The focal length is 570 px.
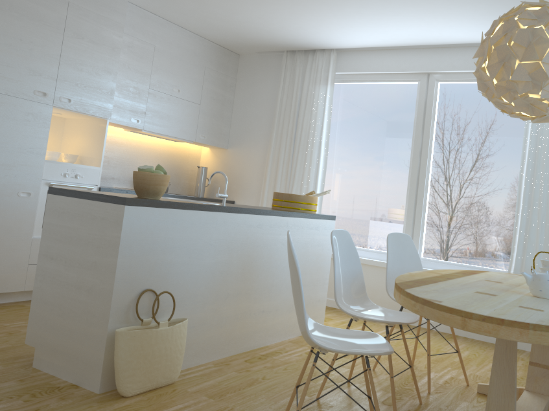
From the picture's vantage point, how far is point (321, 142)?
6067mm

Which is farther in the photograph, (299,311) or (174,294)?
(174,294)

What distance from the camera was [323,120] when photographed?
6069 mm

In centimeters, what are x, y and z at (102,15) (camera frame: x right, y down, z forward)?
(-146, -162, 477)

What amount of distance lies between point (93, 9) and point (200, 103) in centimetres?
182

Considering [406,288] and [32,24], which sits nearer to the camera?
[406,288]

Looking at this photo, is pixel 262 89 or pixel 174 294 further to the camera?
pixel 262 89

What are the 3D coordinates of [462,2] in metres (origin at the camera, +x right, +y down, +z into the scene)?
(1.45, -1.56, 4.29)

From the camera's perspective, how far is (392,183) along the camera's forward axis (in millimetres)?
5812

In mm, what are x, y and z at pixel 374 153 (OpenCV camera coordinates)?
(1044, -546, 5927)

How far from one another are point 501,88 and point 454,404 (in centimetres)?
179

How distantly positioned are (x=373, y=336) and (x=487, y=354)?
98.5 inches

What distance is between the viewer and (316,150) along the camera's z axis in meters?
6.12

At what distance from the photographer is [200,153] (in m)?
7.00

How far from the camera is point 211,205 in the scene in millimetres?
3431

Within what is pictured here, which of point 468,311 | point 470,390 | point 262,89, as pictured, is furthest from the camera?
point 262,89

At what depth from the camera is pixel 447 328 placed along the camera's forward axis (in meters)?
5.37

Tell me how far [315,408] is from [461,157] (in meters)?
3.27

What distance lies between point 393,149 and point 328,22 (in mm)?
1483

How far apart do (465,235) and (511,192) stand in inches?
22.8

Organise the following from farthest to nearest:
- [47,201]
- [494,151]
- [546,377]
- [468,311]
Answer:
[494,151] > [546,377] > [47,201] > [468,311]

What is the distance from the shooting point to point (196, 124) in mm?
6273

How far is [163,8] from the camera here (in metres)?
5.34
